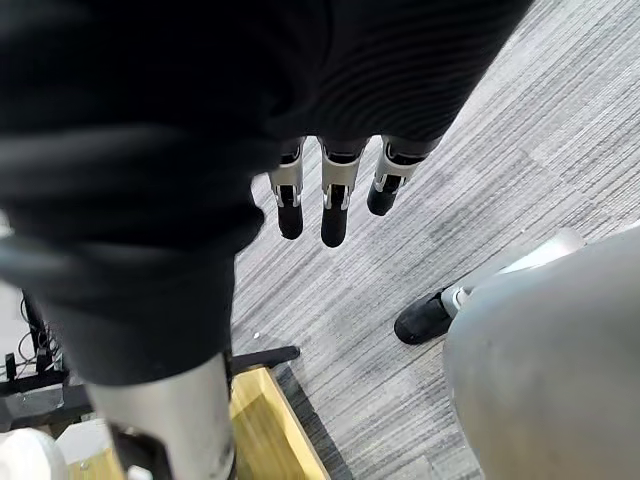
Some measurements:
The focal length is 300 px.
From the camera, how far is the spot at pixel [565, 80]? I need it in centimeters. 49.2 cm.
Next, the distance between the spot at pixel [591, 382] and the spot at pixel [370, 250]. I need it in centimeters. 49.3 cm.
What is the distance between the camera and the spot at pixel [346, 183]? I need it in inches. 5.7 in.
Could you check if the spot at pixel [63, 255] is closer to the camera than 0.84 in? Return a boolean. False
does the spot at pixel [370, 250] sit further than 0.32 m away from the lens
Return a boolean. True
